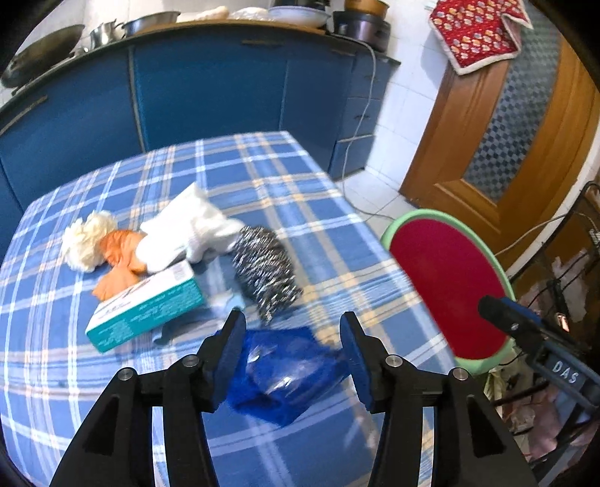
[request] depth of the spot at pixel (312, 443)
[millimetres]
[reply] about 111 mm
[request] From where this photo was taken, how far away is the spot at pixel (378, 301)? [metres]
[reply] about 0.181 m
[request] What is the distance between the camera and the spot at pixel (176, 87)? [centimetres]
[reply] about 38.9 cm
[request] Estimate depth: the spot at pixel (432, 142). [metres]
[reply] about 0.934 m
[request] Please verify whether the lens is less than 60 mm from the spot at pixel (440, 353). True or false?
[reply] false
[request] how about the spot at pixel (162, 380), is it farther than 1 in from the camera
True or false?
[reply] true
